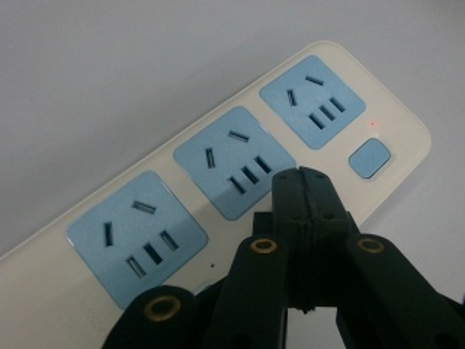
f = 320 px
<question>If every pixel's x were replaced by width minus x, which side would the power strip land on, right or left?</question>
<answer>Right.</answer>
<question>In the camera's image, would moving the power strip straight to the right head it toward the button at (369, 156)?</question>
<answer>Yes.</answer>
